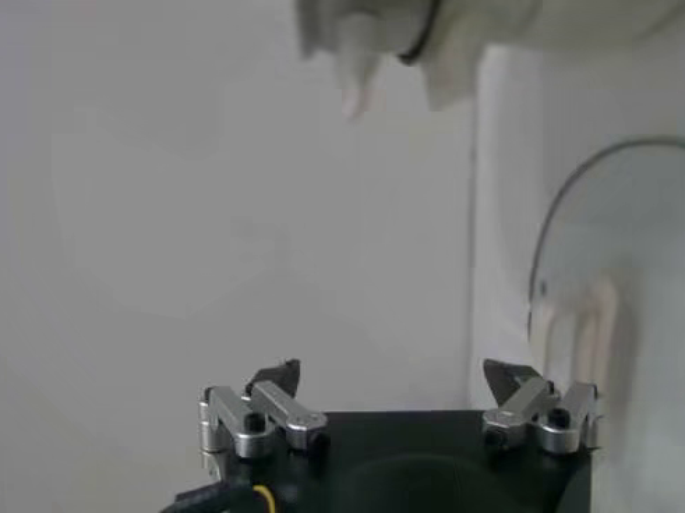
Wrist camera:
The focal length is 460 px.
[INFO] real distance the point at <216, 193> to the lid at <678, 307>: 507 mm
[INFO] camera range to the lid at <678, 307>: 262 mm
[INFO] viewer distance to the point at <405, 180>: 607 mm
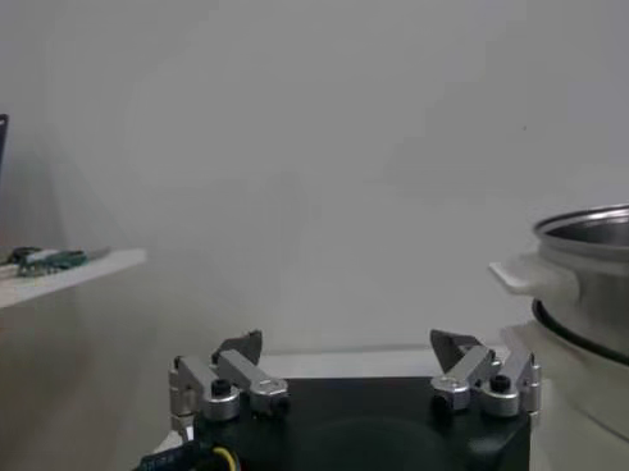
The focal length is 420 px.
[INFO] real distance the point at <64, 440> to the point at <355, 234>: 700 mm
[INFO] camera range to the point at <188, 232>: 717 mm
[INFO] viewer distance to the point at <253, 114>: 670 mm
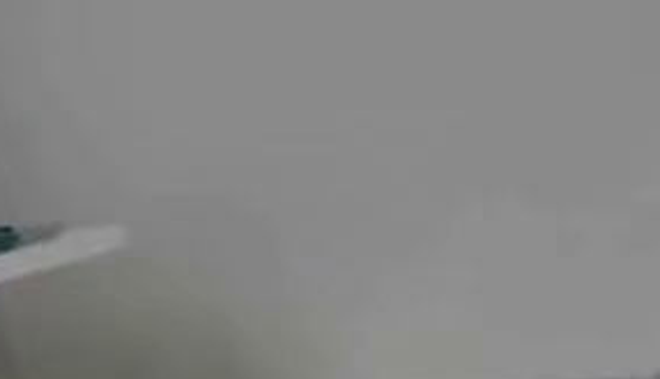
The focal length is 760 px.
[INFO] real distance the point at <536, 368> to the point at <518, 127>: 225 mm
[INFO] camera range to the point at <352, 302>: 726 mm
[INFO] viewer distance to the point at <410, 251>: 703 mm
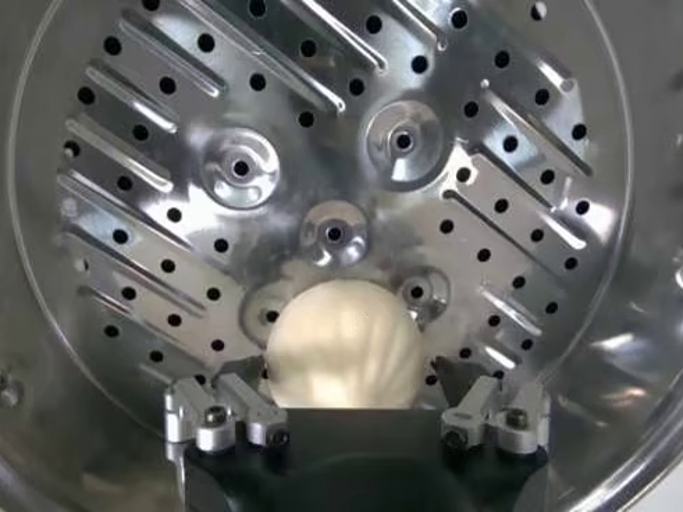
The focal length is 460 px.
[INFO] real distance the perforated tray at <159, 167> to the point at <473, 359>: 180 mm
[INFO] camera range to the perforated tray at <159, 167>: 196 mm
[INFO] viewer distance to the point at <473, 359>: 240 mm
